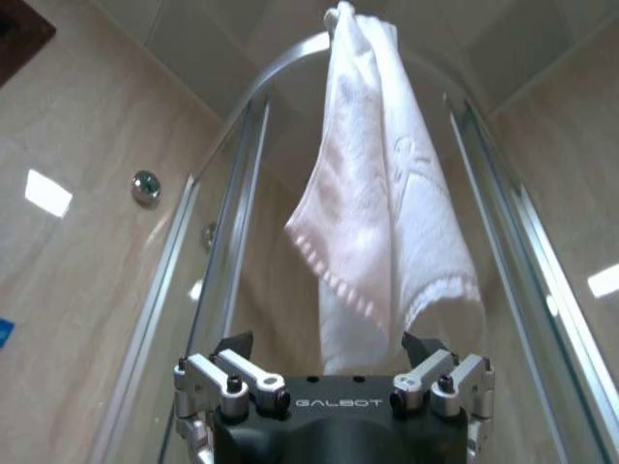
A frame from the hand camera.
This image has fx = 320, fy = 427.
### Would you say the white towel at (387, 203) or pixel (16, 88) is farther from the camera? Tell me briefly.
Pixel (16, 88) is further away.

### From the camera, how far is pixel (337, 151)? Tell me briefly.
Its depth is about 45.5 centimeters.

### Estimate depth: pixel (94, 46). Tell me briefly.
111.7 centimeters from the camera.

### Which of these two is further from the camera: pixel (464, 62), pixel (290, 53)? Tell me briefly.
The farther one is pixel (464, 62).

